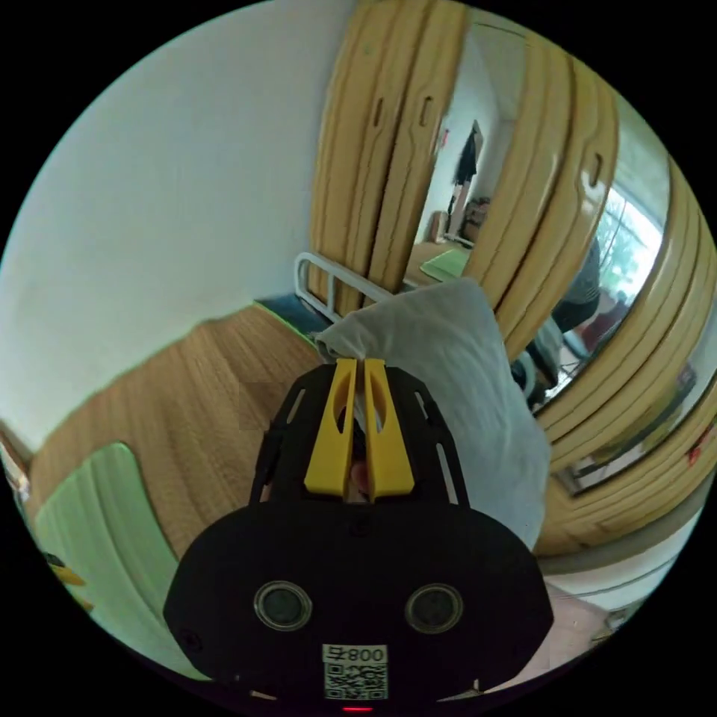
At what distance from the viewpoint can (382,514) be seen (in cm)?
4.7
